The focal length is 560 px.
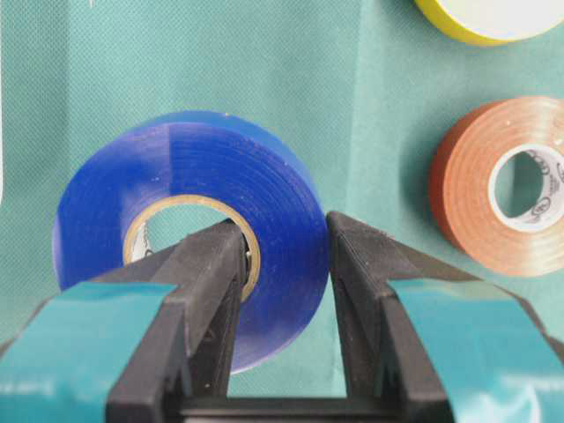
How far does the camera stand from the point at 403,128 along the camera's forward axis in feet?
0.79

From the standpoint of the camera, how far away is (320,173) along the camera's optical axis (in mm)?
239

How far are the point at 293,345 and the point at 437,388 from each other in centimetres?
18.3

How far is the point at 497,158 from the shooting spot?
0.23m

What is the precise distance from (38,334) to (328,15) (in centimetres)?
19.0

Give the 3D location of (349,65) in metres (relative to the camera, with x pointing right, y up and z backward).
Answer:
(0.032, 0.059, -0.235)

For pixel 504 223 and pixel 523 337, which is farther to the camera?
pixel 504 223

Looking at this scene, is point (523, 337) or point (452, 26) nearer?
point (523, 337)

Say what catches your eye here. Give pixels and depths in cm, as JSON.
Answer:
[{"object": "blue tape", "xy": [202, 158], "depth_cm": 13.5}]

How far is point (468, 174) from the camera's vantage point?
0.23 meters

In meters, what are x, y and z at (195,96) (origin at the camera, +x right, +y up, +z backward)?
(-0.032, 0.045, -0.229)

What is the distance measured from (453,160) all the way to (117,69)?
0.459 feet

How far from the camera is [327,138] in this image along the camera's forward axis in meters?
0.24

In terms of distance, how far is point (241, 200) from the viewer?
13.9 centimetres

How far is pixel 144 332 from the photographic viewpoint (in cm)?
8.0

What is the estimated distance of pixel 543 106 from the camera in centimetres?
22.6

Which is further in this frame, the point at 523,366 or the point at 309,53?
the point at 309,53

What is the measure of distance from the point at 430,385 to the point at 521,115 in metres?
0.19
